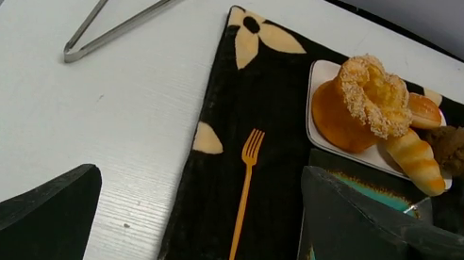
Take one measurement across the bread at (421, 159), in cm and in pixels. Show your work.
True span: about 5.0 cm
Edges: (405, 173), (432, 151)
Span in pixels = sqrt((432 - 405)^2 + (173 - 151)^2) = 35 px
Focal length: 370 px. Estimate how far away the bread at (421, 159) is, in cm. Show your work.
Distance from the camera = focal length * true span / span in pixels = 370 * 5.0 / 35 = 52.9 cm
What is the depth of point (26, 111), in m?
0.45
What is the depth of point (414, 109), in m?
0.54
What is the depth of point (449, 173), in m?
0.55
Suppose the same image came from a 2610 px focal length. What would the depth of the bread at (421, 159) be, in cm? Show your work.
Distance from the camera = focal length * true span / span in pixels = 2610 * 5.0 / 35 = 372.9 cm
